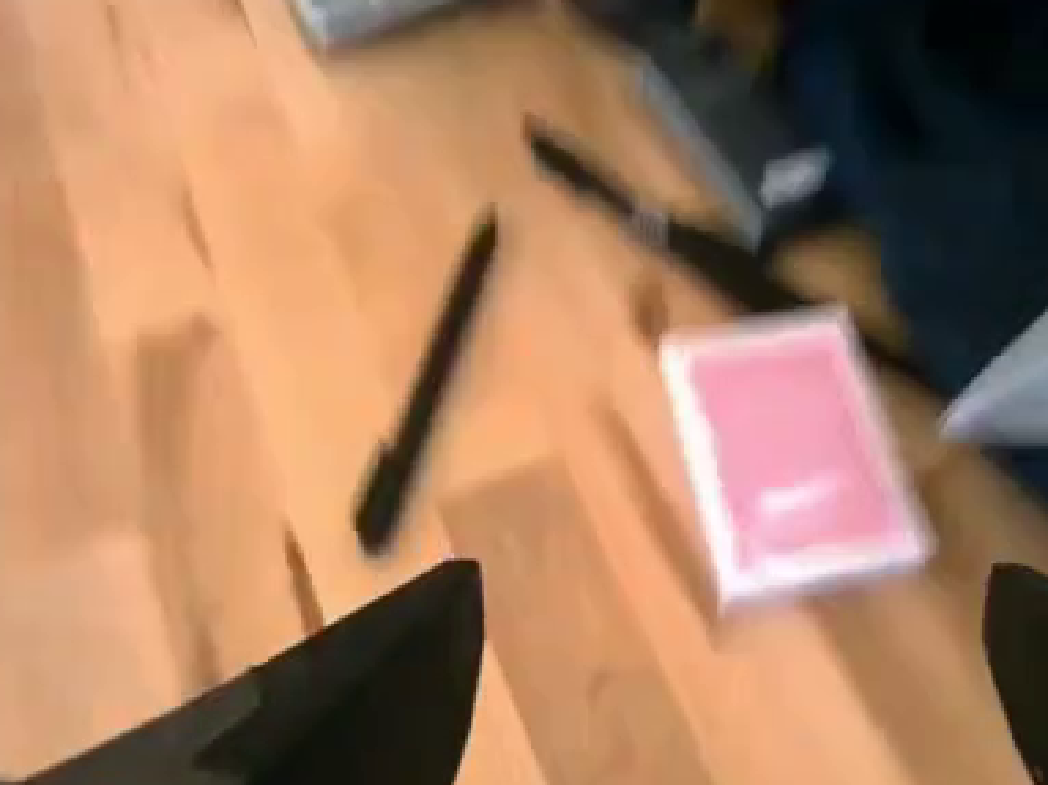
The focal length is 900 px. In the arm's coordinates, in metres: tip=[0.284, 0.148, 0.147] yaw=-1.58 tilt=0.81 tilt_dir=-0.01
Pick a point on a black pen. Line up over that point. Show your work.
Black pen: pixel (398, 458)
Spot straight below the gripper: (694, 762)
Offset right in the image ≈ -0.095 m
Offset up in the image ≈ 0.093 m
Image right, in the arm's axes = (cos(yaw), sin(yaw)) = (cos(-1.58), sin(-1.58)) = (-0.009, -1.000)
Image up, in the arm's axes = (-sin(yaw), cos(yaw)) = (1.000, -0.009)
Move = offset right × image right + offset up × image up = -0.095 × (-0.009, -1.000) + 0.093 × (1.000, -0.009) = (0.094, 0.094) m
Target = tip + move = (0.284, 0.148) + (0.094, 0.094) = (0.378, 0.242) m
Distance to move = √(0.094² + 0.094²) = 0.133 m
Lined up to begin with (within 0.02 m)? 0.133 ≥ 0.02, so no
